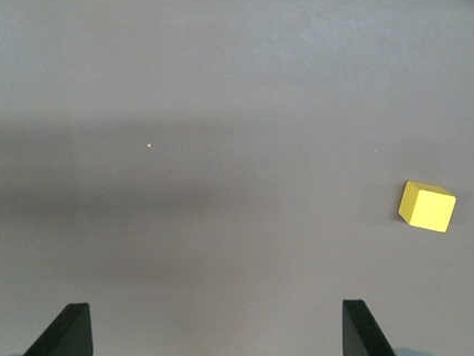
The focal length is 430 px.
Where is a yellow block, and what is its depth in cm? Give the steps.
Position in the image: (427, 204)
Endpoints: (421, 227), (432, 185)
Size in pixels = √((432 − 421)² + (227 − 185)²) = 43 px
True size ≈ 5.7 cm
Depth = focal length × true size ÷ size in pixels = 430 × 5.7 ÷ 43 = 57.0 cm
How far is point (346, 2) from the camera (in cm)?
54.6
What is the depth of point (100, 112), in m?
0.587
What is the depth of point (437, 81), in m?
0.561
